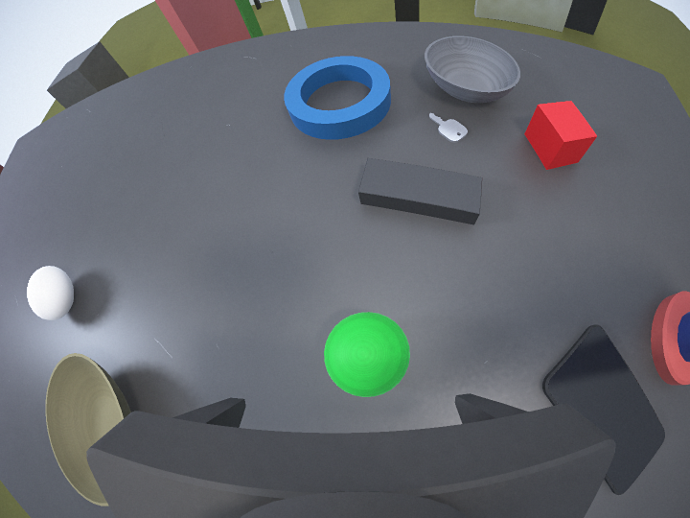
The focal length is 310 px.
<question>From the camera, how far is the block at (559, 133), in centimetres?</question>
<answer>Looks like 21.3 cm.</answer>
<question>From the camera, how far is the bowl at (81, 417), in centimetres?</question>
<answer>Looks like 23.3 cm.</answer>
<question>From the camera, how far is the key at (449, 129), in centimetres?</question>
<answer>Looks like 27.8 cm.</answer>
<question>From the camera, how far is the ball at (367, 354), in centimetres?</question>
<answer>Looks like 17.4 cm.</answer>
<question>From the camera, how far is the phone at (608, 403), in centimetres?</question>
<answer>Looks like 17.2 cm.</answer>
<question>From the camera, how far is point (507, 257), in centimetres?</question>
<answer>Looks like 23.4 cm.</answer>
